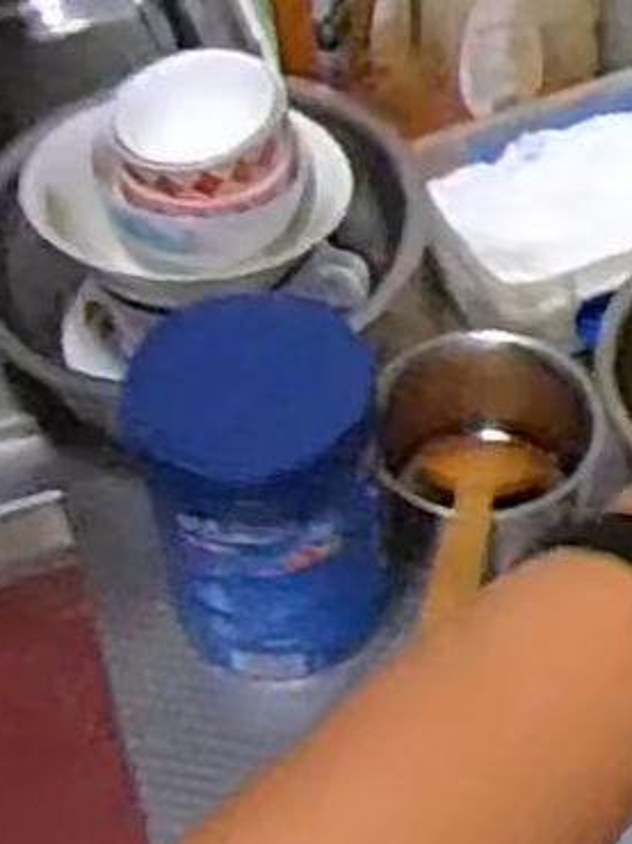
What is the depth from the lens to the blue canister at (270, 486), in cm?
82.9
